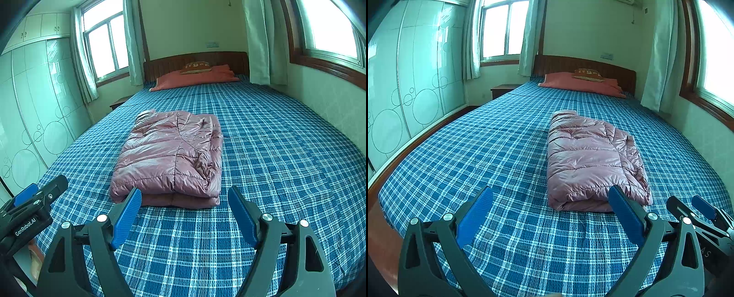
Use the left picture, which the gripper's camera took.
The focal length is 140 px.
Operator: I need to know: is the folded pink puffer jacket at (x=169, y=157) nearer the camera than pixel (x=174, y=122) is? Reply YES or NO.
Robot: YES.
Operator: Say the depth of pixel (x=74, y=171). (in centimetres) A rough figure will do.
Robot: 40 cm.
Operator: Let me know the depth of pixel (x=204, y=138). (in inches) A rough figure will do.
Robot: 14 in.
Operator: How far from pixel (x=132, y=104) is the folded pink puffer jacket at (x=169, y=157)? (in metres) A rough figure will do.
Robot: 0.90 m.
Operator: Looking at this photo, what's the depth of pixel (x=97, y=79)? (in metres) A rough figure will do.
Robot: 1.92 m.
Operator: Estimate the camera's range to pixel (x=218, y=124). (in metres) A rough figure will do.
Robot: 0.44 m.
